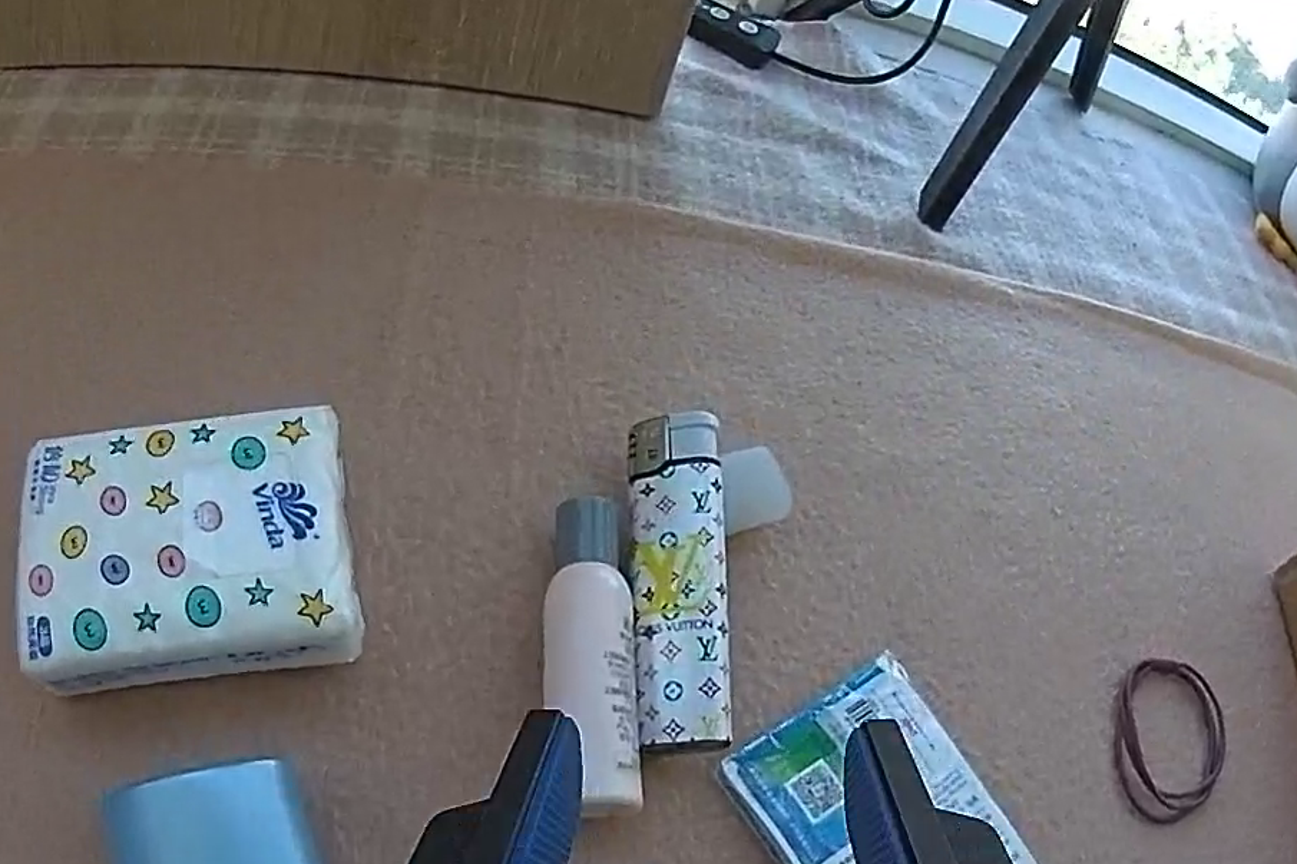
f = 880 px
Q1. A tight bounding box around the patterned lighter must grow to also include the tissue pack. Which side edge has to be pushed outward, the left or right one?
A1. left

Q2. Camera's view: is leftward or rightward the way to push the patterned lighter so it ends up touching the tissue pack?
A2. leftward

